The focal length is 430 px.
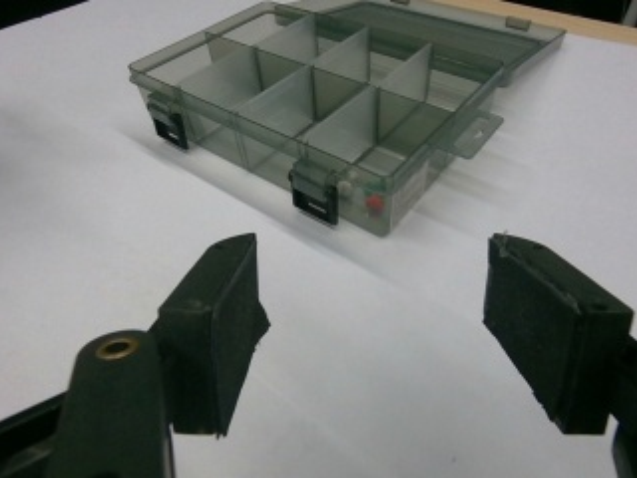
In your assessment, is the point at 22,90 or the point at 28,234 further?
the point at 22,90

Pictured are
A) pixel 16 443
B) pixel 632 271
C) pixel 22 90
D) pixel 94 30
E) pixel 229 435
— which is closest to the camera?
pixel 16 443

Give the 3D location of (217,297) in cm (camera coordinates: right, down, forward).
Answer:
(-1.6, 1.0, 7.2)

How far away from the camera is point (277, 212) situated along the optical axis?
23.7cm

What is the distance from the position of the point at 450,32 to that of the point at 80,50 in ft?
1.069

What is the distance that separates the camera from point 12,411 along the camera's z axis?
6.83 inches

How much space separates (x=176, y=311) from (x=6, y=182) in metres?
0.267

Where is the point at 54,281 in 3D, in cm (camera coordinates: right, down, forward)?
(-12.8, 2.1, 21.6)

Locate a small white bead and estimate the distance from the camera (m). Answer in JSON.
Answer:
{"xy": [345, 186], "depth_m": 0.202}

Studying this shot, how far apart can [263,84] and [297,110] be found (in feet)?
0.152

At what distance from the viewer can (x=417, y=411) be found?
0.161 metres

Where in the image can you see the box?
(335, 98)

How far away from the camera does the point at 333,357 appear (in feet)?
0.584

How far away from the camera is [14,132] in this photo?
1.012 ft

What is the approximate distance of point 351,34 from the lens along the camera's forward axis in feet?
1.001

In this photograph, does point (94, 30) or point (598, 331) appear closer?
point (598, 331)

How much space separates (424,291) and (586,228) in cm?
9.4

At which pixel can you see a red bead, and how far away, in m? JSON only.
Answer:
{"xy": [375, 204], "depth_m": 0.202}

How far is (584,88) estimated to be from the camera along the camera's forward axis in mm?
298

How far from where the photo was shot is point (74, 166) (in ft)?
0.909
